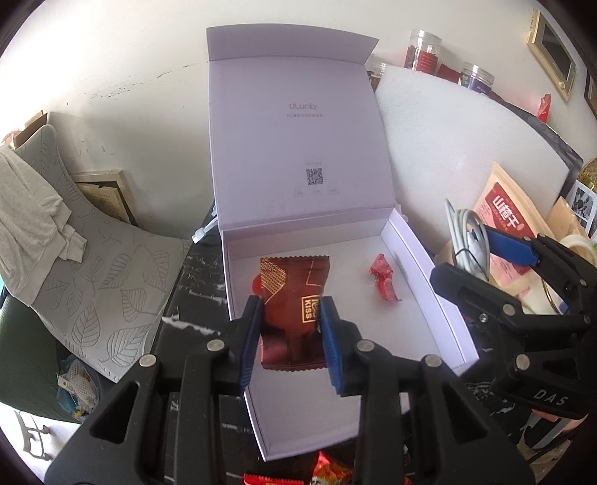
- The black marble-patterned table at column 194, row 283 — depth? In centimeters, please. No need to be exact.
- 26 centimeters.
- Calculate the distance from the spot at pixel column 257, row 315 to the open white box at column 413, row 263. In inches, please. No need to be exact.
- 9 inches.
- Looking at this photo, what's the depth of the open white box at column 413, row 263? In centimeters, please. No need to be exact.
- 25 centimeters.
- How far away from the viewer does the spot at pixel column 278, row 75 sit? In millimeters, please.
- 235 millimeters.
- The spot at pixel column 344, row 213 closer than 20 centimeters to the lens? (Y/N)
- N.
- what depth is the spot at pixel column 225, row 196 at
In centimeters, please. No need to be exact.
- 23 centimeters.
